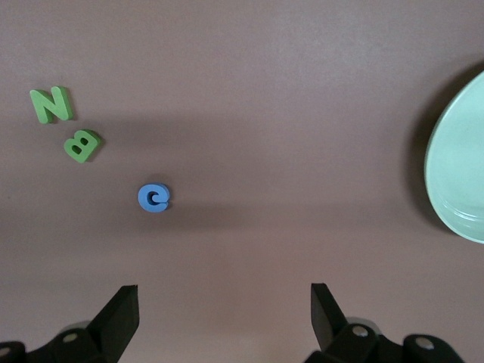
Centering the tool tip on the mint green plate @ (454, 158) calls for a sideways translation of 9 inches to the right.
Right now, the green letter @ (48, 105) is 10 inches from the gripper tips.
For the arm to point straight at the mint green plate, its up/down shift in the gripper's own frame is 3 inches up.
